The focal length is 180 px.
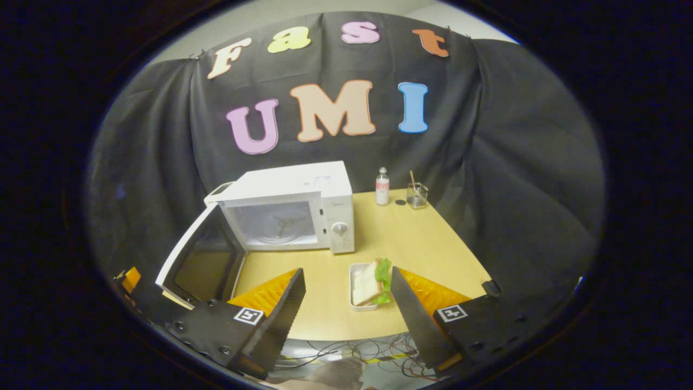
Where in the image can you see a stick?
[412,177]

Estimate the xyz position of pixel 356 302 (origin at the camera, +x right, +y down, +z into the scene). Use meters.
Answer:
(0.022, 0.283, 0.352)

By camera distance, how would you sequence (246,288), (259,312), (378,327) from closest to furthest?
1. (259,312)
2. (378,327)
3. (246,288)

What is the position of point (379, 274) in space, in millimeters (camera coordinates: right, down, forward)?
(76, 199, 364)

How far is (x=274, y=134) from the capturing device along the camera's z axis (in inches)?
28.18

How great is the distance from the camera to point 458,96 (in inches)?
23.85

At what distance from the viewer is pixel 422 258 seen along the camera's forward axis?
19.65 inches

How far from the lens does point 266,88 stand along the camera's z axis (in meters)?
0.57

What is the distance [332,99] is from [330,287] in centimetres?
80.8

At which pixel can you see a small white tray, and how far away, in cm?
(354, 271), 46.4 cm

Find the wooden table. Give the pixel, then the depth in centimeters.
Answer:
(411,249), 54.3 centimeters

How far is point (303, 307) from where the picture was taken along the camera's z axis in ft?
1.16

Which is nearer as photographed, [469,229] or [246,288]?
[246,288]

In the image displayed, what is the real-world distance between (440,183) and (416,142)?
0.33 m

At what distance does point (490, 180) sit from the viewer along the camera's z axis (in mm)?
689

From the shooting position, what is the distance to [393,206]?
31.78 inches

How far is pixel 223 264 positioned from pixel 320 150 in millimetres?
673

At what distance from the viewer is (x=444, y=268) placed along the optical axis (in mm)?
438

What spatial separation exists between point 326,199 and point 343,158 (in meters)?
0.44

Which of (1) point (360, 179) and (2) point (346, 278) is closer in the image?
(2) point (346, 278)
